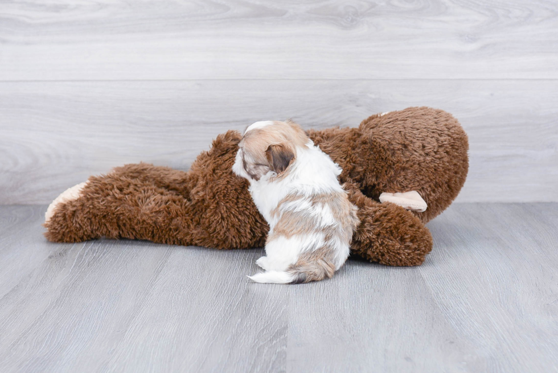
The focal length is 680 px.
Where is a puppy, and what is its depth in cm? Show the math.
Pixel: (295, 203)
Opposite edges: (269, 121), (320, 279)
Apparent size = sqrt((320 - 269)^2 + (279 - 121)^2) = 166 px
True size: about 20.6 cm
Distance from the camera = focal length * true size / apparent size = 680 * 20.6 / 166 = 84.4 cm
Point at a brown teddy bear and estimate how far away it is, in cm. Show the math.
Pixel: (232, 215)
Opposite edges: (47, 218), (466, 169)
Apparent size = sqrt((466 - 47)^2 + (218 - 169)^2) = 422 px
True size: about 58.1 cm
Distance from the camera = focal length * true size / apparent size = 680 * 58.1 / 422 = 93.6 cm
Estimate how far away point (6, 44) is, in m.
1.07
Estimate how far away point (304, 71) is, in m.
1.07
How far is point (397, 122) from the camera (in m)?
0.93
